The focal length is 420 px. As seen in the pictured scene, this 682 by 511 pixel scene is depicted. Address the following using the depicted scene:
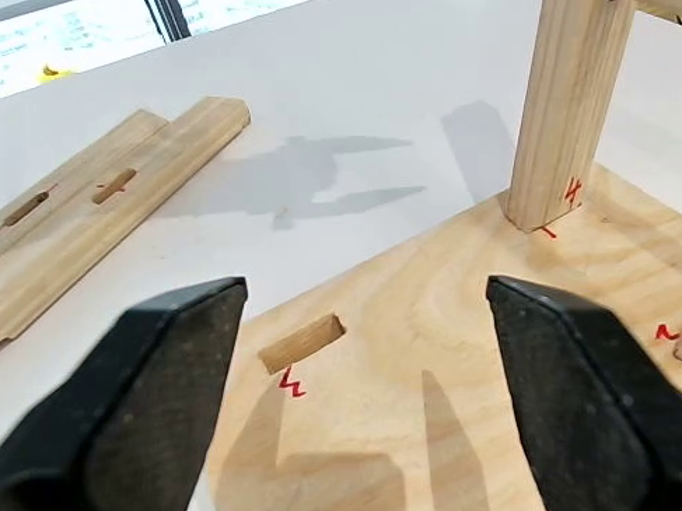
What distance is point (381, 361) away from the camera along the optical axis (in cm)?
17.7

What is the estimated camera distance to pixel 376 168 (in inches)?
11.72

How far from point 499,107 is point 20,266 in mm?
347

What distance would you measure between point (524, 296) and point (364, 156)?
240 millimetres

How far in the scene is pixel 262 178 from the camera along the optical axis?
307 millimetres

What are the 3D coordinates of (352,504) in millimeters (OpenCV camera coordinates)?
(4, 85, 144)

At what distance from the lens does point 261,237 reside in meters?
0.269

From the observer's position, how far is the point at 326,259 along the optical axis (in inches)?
9.82

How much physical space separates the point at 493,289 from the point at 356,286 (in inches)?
4.24

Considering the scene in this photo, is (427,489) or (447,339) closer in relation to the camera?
(427,489)

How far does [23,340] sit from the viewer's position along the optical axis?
0.786 feet

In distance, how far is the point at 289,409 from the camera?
0.169 meters

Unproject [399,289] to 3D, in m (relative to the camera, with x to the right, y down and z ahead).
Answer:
(0.028, 0.016, 0.200)

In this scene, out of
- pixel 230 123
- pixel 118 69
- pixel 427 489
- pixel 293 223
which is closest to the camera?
pixel 427 489

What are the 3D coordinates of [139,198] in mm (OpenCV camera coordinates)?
(-135, -38, 295)

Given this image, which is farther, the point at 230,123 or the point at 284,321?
the point at 230,123

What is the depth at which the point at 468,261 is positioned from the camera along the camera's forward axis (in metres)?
0.205

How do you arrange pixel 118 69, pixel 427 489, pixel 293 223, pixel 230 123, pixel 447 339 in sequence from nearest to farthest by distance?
pixel 427 489, pixel 447 339, pixel 293 223, pixel 230 123, pixel 118 69

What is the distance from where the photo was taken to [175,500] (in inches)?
2.86

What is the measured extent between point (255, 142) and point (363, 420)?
24.3cm

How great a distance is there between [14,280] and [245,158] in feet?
0.533

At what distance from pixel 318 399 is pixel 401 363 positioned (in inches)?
1.45

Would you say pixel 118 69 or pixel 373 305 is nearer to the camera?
pixel 373 305
